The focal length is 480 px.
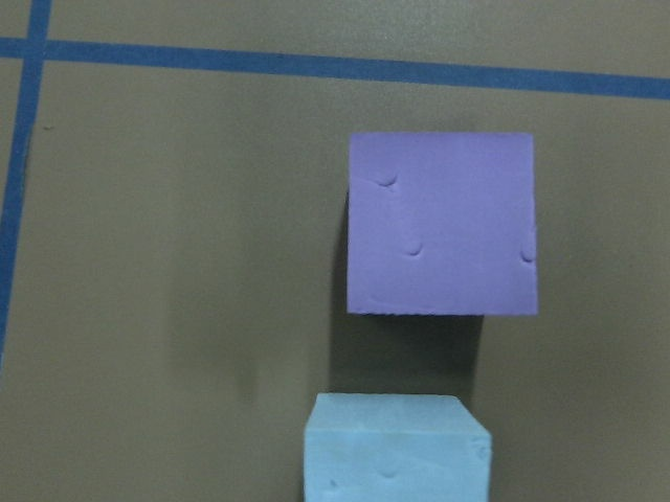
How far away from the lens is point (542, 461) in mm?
211

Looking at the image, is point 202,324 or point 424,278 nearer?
point 424,278

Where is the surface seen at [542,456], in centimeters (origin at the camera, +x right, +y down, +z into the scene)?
(9.1, 9.1, 21.1)

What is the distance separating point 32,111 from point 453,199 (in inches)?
7.97

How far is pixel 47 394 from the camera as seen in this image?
0.718 ft

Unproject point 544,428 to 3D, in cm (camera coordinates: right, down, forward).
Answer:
(9.2, 7.9, 21.2)

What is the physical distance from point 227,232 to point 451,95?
12.2 centimetres

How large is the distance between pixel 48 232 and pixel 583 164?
249 millimetres

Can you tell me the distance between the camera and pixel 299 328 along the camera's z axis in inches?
8.58

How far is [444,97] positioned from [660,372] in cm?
15.6

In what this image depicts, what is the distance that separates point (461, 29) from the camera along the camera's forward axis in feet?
0.747

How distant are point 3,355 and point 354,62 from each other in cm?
21.1

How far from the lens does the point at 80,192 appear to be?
22.6 cm

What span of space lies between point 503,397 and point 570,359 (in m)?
0.034

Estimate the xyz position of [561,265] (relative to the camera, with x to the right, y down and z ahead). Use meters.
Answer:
(0.102, 0.007, 0.217)

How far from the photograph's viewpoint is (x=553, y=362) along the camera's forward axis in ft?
0.703

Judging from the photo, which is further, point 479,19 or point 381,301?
point 479,19

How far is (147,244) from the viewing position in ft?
0.732

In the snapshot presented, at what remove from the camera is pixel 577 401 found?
213mm

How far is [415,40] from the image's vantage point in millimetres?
228

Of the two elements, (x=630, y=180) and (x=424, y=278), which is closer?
(x=424, y=278)
